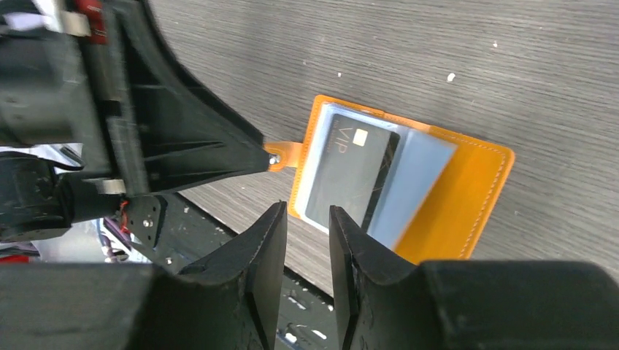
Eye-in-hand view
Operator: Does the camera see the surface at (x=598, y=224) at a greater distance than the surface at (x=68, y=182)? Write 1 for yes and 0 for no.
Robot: 0
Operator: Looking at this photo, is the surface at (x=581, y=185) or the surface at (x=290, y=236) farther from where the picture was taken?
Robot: The surface at (x=290, y=236) is the farther one.
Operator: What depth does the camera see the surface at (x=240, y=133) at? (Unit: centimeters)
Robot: It's about 19.6 centimetres away.
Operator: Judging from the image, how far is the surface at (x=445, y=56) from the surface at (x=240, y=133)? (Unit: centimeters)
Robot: Around 14.0 centimetres, point to point.
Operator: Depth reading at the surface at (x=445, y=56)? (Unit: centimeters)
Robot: Approximately 20.2 centimetres.
